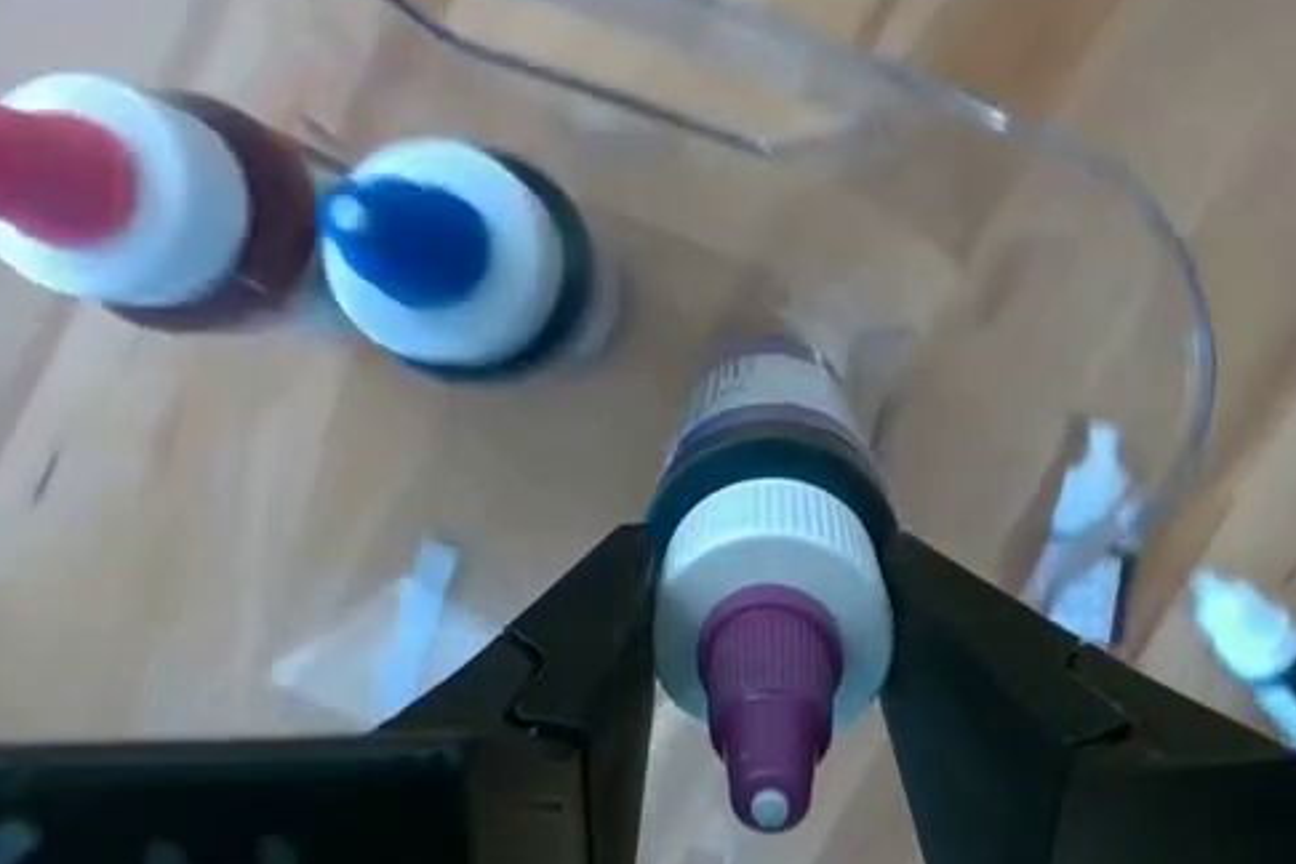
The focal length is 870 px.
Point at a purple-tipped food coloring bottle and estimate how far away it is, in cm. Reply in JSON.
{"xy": [766, 577], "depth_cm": 9.5}
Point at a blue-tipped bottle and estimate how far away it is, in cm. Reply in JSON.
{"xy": [446, 257], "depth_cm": 11.0}
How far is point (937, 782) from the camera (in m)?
0.086
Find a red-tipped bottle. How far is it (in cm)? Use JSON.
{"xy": [110, 182], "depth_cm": 10.9}
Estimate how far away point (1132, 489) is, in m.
0.221
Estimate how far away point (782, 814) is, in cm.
7.6
